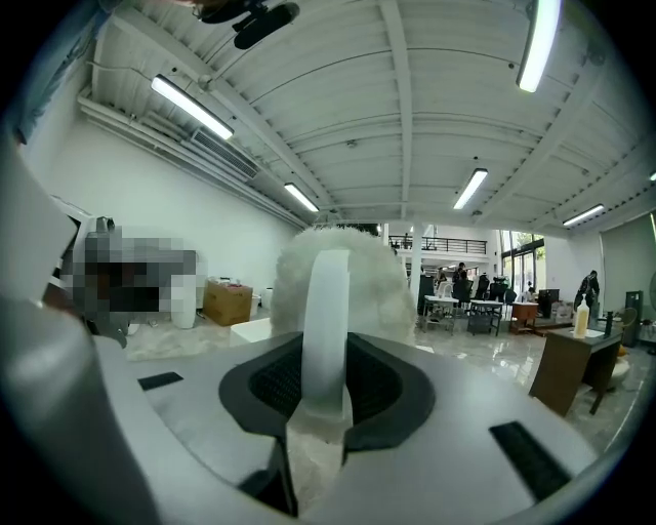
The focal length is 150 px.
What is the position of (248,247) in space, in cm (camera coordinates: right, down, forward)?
(-196.4, -22.7, 352.7)

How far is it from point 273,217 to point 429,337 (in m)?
4.883

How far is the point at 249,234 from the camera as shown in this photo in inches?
138.86

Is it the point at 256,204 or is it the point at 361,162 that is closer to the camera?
the point at 361,162

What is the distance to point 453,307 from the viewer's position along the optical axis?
3.172m

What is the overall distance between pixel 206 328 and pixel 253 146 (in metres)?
3.021

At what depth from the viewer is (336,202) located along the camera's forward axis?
397.0 cm

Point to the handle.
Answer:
[325, 297]

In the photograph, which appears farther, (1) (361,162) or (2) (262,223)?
(2) (262,223)

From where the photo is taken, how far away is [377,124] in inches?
60.93

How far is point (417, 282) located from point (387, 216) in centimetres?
190.5

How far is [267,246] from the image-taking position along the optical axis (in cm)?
405.7

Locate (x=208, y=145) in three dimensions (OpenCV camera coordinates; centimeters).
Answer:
(-184.9, -171.3, 170.8)

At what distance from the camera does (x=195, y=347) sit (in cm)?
137.7

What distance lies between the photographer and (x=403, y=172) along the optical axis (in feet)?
7.223

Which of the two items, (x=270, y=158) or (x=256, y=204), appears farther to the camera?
(x=256, y=204)

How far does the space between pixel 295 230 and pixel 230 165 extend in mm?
3070

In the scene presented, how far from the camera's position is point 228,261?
3045mm
